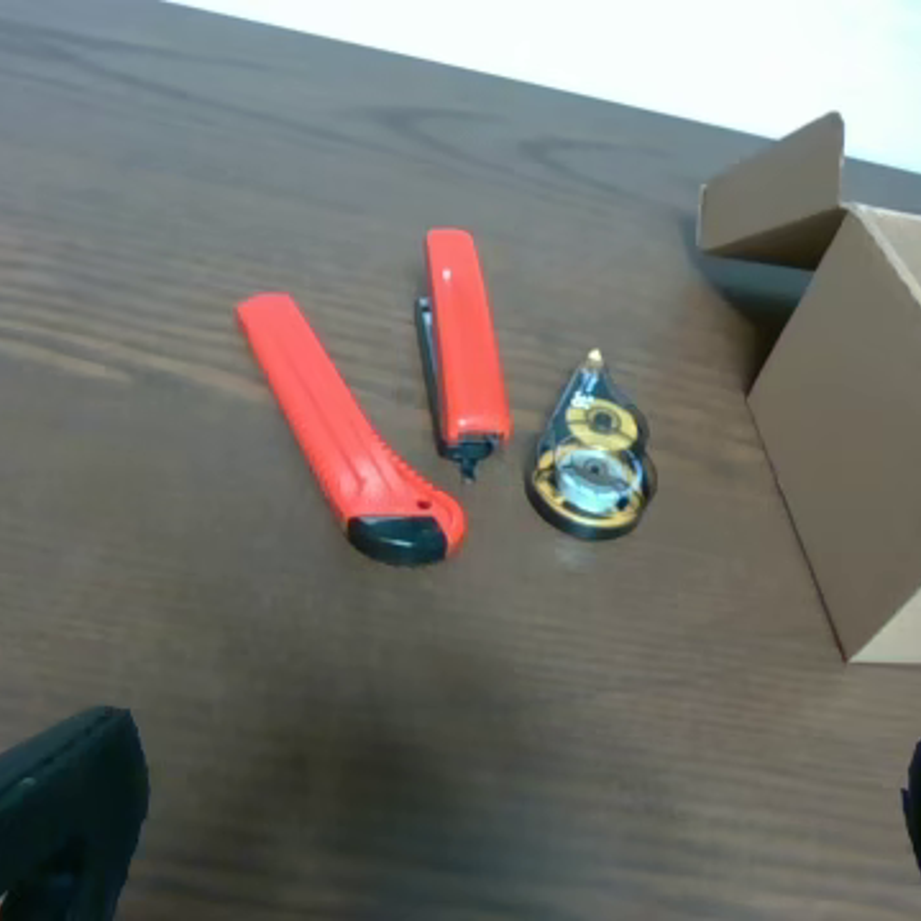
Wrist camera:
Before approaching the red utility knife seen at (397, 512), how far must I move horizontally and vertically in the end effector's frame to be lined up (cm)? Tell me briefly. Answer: The gripper should go 3.9 cm left and 6.0 cm down.
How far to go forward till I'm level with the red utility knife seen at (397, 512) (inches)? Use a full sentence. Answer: The approach-axis offset between the TCP and the red utility knife seen at (397, 512) is 6.4 in.
